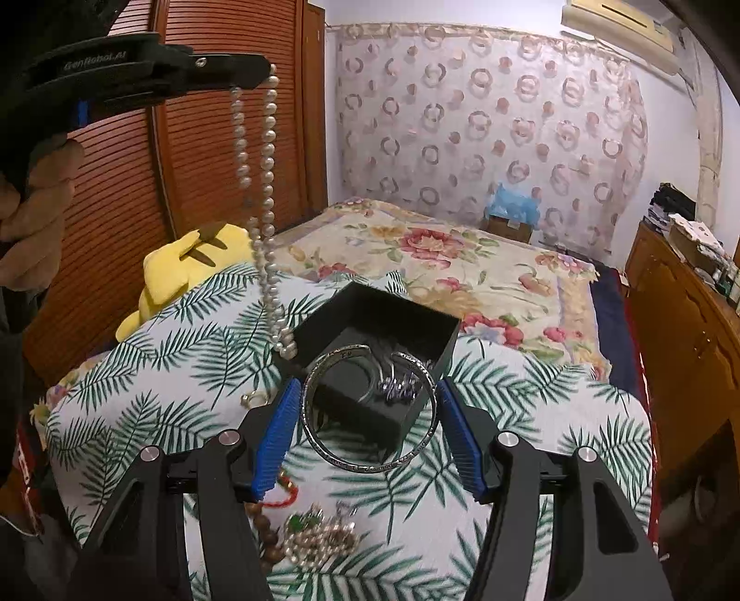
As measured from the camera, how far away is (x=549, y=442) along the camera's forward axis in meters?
0.21

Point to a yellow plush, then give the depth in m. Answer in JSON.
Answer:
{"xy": [184, 268], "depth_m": 0.605}

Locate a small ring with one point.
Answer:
(249, 400)

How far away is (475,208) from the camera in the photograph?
6.142ft

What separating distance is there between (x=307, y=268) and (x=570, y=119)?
1871 mm

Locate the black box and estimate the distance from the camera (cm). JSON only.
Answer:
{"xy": [418, 331], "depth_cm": 29.0}

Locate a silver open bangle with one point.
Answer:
(365,465)

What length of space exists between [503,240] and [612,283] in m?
0.57

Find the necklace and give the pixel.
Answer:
[267,194]

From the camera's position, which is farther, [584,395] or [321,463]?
[584,395]

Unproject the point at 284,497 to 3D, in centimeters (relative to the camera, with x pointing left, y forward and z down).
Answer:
(6.7, 18.4, 14.7)

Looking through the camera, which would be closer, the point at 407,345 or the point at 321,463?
the point at 321,463

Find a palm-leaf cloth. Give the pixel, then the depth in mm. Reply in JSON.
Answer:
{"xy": [153, 370], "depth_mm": 278}

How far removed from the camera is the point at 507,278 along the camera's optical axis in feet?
3.17

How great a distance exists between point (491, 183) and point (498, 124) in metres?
0.44

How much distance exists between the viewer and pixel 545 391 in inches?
9.96

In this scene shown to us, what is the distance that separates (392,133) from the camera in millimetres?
1808

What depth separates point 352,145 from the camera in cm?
199.6

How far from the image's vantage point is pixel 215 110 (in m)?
0.71

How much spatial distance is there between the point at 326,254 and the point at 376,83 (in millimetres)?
1586

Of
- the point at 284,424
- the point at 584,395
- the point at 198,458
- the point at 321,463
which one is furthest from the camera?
the point at 584,395

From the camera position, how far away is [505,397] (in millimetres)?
254

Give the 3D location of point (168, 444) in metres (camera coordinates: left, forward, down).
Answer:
(0.197, 0.206, 0.130)
